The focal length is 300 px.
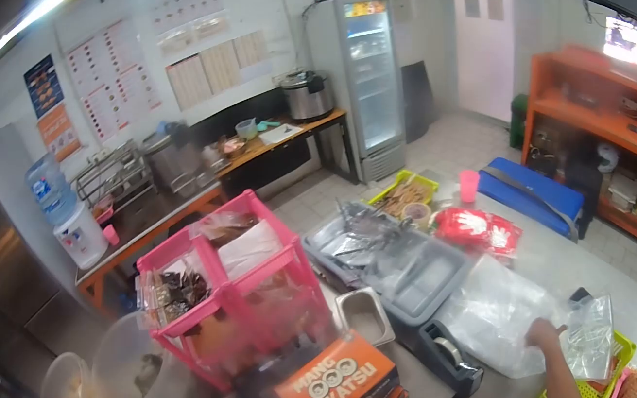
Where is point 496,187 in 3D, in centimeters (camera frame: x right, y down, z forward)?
(70.3, -5.8, 104.2)

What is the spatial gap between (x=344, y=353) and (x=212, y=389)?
41.9 cm

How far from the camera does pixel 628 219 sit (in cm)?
123.7

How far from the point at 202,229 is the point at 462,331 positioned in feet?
2.31

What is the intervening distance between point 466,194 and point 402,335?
2.072ft

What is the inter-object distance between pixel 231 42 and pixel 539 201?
2.15 metres

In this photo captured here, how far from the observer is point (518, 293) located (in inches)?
26.66

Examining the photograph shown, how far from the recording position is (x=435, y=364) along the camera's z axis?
1.932 feet

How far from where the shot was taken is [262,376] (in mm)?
637

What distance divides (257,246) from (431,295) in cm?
45.7

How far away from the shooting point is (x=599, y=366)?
39.8 cm

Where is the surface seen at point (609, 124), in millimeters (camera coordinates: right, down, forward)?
(2087, -640, 1366)

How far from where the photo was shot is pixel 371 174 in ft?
8.01

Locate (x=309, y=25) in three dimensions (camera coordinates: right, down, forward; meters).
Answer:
(-0.110, -1.320, 2.012)

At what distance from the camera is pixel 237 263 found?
0.63 m

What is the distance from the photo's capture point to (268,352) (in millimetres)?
672

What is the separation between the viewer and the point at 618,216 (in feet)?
4.27
